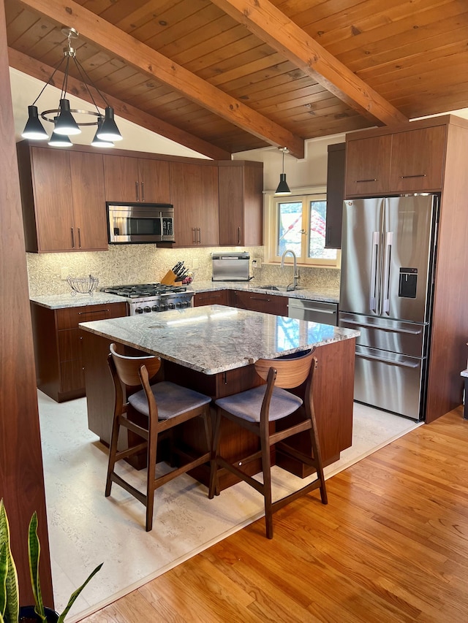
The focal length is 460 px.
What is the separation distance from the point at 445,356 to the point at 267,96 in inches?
114

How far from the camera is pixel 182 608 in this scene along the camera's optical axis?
1.93m

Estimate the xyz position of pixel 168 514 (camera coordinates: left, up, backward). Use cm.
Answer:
(37, -114, -256)

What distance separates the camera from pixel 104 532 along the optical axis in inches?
95.1

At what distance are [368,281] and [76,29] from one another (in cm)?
302

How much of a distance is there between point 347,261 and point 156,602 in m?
3.06

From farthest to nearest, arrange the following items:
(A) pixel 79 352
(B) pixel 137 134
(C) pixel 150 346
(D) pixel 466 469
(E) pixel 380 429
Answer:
(B) pixel 137 134
(A) pixel 79 352
(E) pixel 380 429
(D) pixel 466 469
(C) pixel 150 346

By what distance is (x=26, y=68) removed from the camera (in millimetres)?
4332

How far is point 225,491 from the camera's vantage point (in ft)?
9.15

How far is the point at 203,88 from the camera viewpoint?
13.8ft

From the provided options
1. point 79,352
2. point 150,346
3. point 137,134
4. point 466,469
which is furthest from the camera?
point 137,134

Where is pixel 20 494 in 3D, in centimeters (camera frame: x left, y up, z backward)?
(76, -65, -164)

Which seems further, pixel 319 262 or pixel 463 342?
pixel 319 262

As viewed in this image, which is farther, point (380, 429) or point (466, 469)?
point (380, 429)

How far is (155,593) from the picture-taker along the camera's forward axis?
200 cm

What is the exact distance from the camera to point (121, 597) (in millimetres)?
1987

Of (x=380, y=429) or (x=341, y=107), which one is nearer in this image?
(x=380, y=429)

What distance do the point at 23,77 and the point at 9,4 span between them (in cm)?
109

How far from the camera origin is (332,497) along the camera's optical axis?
8.99 ft

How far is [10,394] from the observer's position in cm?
158

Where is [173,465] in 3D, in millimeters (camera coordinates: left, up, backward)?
(399, -1022, -3033)

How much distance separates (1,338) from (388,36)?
10.5ft

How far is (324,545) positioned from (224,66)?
369 cm
